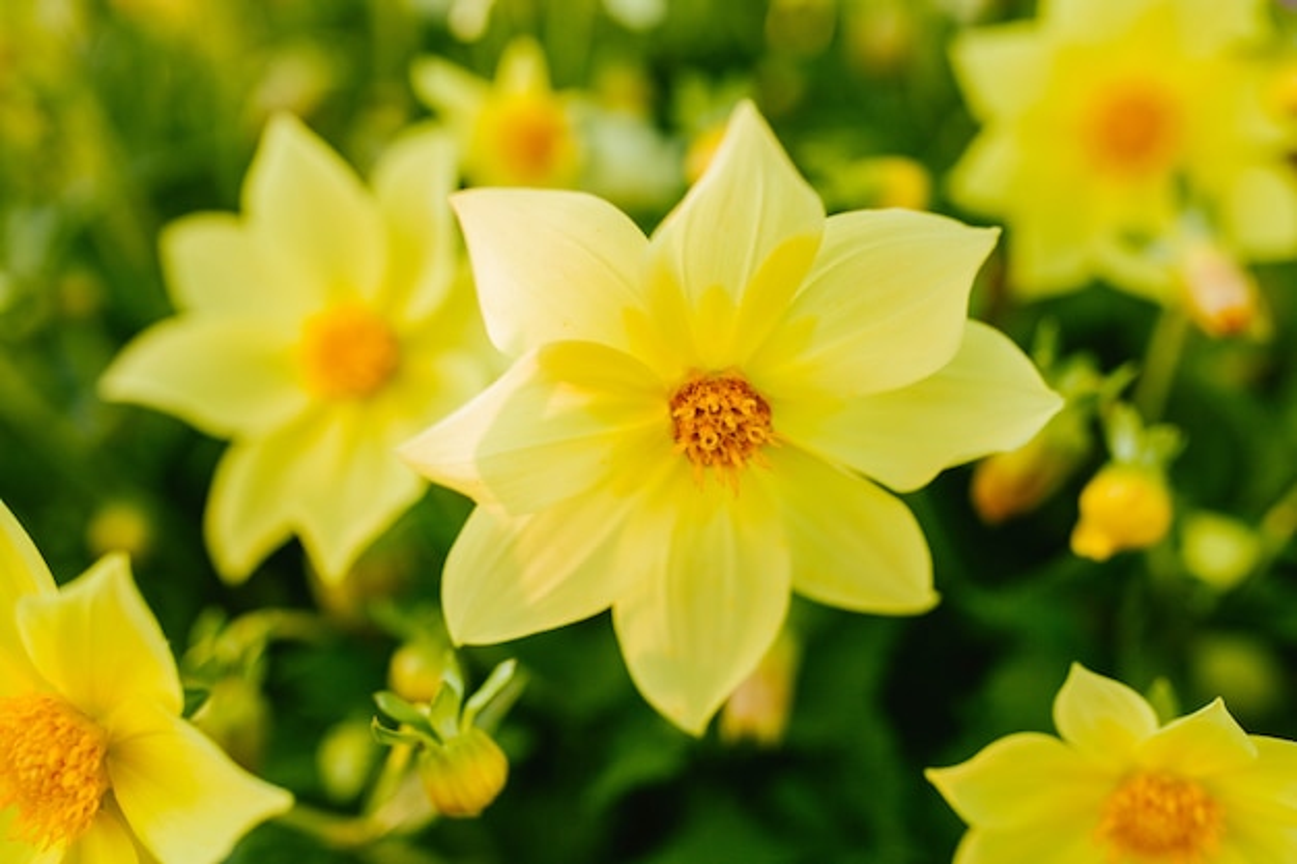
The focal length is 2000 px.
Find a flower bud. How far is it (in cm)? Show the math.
Position in the image: (1121, 510)
Opposite edges: (1074, 552), (1161, 477)
Span in pixels = sqrt((1161 - 1074)**2 + (552 - 477)**2) = 115 px
Actual span ~ 1.8 cm
Depth = focal length * actual span / span in pixels = 2000 * 1.8 / 115 = 31.3 cm
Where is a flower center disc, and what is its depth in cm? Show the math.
Position in the image: (719, 425)
Opposite edges: (695, 378), (744, 465)
Span in pixels = sqrt((744 - 695)**2 + (465 - 378)**2) = 100 px
Actual span ~ 1.5 cm
Depth = focal length * actual span / span in pixels = 2000 * 1.5 / 100 = 30.0 cm
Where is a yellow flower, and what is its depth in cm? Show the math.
Position in the image: (715, 415)
Opposite edges: (448, 558), (995, 235)
Span in pixels = sqrt((995 - 448)**2 + (558 - 235)**2) = 635 px
Actual span ~ 9.1 cm
Depth = focal length * actual span / span in pixels = 2000 * 9.1 / 635 = 28.7 cm
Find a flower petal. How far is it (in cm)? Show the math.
Position in the image: (931, 415)
Opposite edges: (790, 440), (1045, 386)
Span in pixels = sqrt((1045 - 790)**2 + (440 - 386)**2) = 261 px
Actual span ~ 3.7 cm
Depth = focal length * actual span / span in pixels = 2000 * 3.7 / 261 = 28.4 cm
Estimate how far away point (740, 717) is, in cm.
33.3
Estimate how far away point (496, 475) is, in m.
0.280
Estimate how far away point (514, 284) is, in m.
0.281
